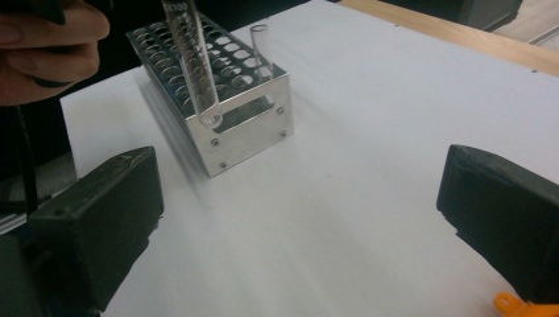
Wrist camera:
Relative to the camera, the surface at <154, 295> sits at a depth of 21 cm.
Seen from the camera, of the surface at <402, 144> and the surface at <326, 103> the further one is the surface at <326, 103>.
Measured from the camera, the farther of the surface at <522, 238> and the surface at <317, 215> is the surface at <317, 215>.
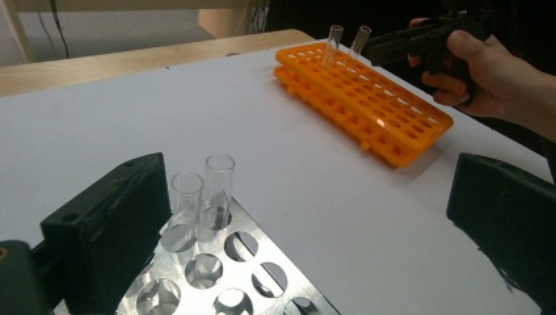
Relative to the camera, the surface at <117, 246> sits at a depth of 6 cm.
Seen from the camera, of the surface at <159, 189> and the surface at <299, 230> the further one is the surface at <299, 230>.
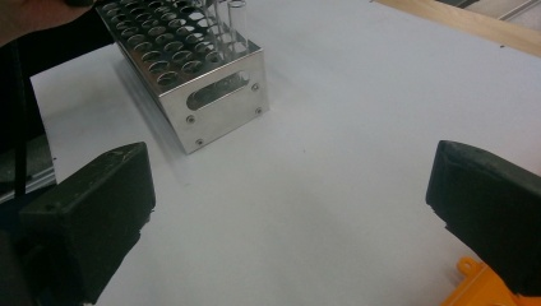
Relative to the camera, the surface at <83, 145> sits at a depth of 30 cm.
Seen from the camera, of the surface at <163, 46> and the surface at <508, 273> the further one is the surface at <163, 46>.
